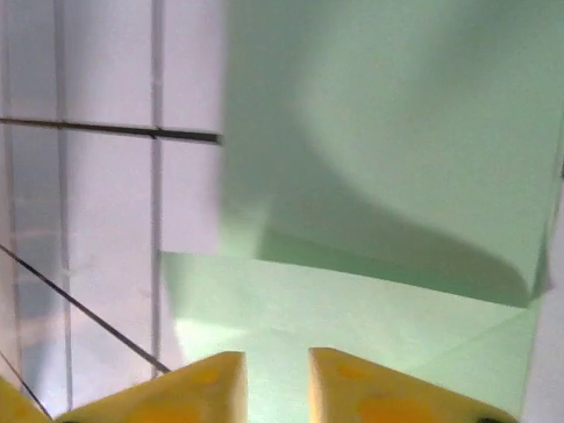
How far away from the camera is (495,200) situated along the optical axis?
96 mm

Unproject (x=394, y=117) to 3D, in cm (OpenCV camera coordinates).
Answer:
(2.7, -2.2, 11.0)

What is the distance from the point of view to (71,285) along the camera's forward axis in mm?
262

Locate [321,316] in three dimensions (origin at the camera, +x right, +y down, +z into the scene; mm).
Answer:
(11, 30, 132)

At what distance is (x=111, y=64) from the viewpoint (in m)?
0.203

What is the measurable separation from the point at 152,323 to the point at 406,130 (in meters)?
0.143

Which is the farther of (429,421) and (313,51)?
(313,51)

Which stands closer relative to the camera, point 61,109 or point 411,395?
point 411,395

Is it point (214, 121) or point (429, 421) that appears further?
point (214, 121)

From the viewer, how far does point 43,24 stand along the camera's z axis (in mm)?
255

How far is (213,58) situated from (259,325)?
0.298ft

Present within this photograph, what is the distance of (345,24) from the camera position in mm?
117

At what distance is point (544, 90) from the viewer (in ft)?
0.289

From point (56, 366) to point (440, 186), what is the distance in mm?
284

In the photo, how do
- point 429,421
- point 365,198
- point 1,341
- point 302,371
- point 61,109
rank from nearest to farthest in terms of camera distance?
point 429,421, point 365,198, point 302,371, point 61,109, point 1,341

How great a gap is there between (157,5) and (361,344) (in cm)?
14.3

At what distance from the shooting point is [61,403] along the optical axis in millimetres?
293

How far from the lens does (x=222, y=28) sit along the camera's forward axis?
5.87 inches

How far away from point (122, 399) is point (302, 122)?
86mm

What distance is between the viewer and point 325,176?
4.98 inches

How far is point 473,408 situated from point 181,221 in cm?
13.0

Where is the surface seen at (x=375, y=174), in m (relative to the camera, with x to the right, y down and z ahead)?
(0.023, -0.009, 0.115)

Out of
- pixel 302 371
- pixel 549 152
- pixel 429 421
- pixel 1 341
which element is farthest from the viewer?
pixel 1 341
